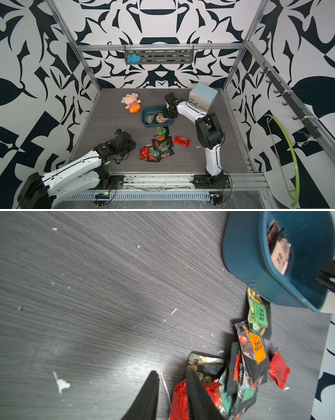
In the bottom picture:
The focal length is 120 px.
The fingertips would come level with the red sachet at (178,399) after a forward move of 0.7in.
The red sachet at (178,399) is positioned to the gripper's right.
